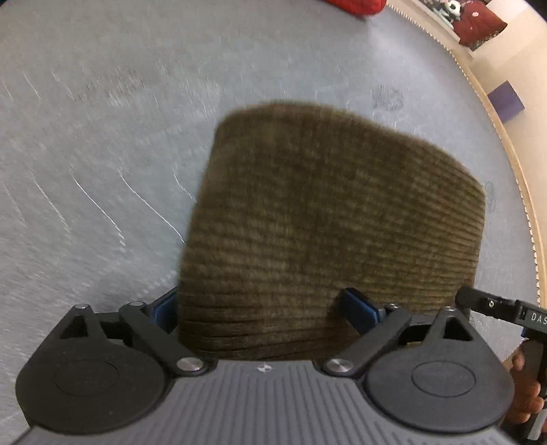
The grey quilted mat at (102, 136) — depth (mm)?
I'd estimate 236 millimetres.

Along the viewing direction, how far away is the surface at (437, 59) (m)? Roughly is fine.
Roughly 0.78 metres.

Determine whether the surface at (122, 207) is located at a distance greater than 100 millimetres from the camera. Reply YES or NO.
YES

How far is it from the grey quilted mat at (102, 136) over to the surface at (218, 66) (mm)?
Close to 199 millimetres.

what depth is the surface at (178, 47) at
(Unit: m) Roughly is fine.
It's about 0.31 metres away.

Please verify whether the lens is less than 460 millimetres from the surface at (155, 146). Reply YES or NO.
YES

